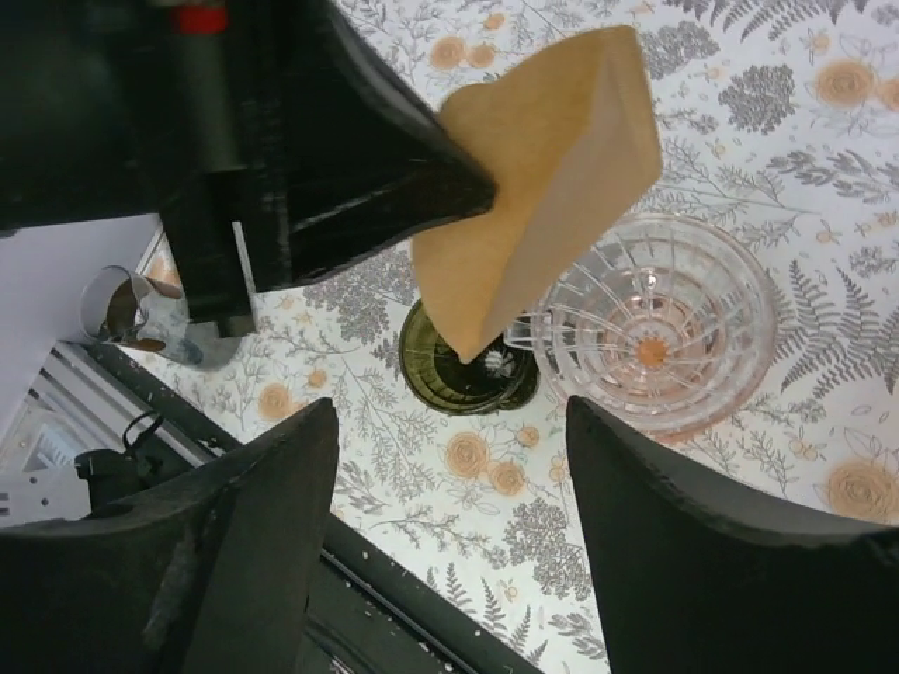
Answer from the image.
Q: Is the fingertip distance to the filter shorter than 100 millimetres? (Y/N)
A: Y
